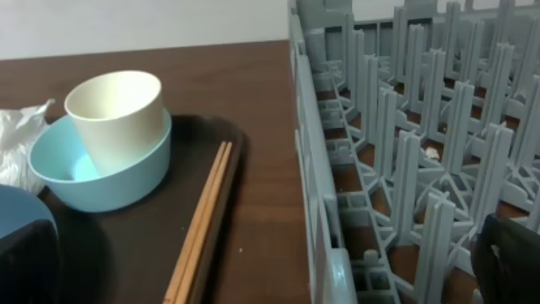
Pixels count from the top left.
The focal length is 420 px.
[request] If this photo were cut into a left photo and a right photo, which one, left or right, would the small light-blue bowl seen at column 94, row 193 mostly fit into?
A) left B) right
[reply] A
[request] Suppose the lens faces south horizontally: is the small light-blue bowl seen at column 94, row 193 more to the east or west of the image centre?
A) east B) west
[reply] A
